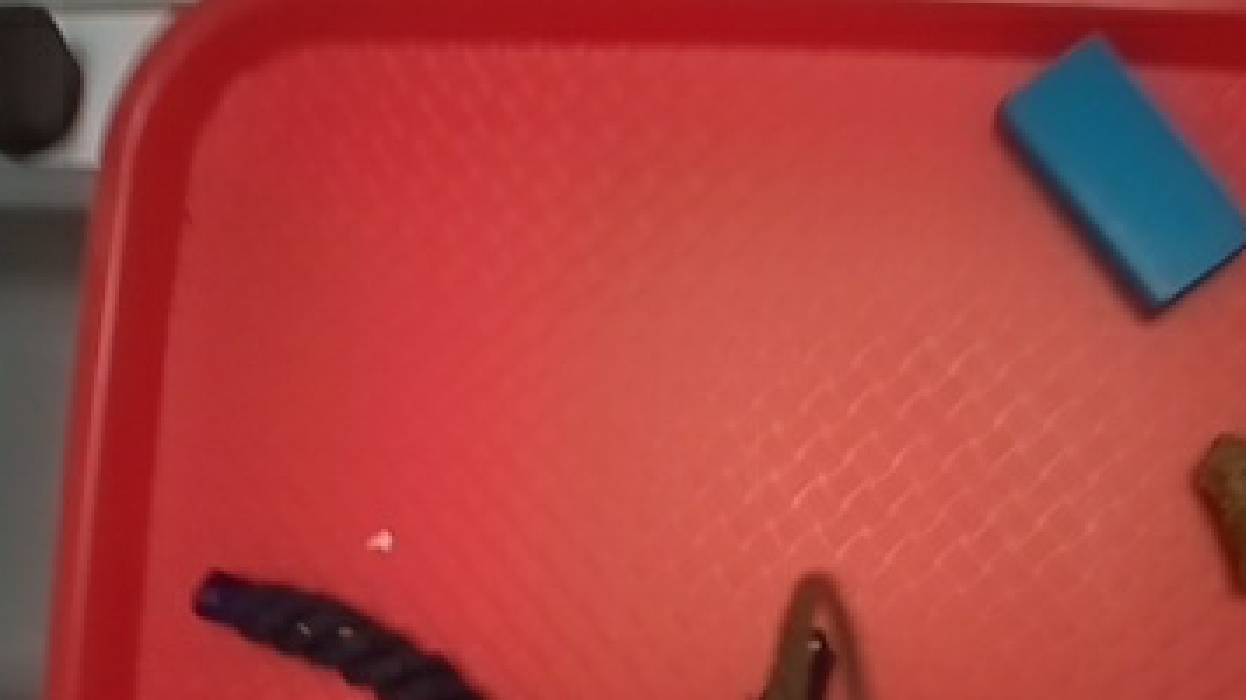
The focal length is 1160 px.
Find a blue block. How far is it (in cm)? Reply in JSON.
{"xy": [1083, 120], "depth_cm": 26.6}
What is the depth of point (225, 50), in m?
0.296
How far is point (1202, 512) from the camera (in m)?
0.271
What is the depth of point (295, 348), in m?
0.296
